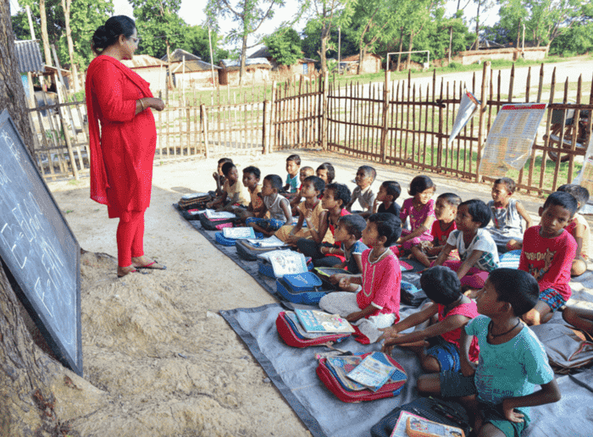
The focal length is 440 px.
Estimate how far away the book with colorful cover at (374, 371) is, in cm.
251.2
